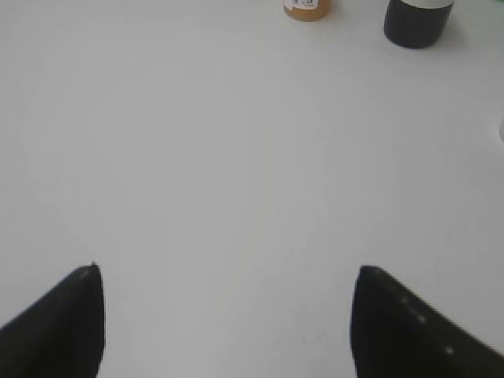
the red wine located at x=424, y=0 in-plane fingertip correction	17.7 centimetres right / 6.1 centimetres up
TCP to the red wine located at x=424, y=0 along tool axis	35.7 centimetres
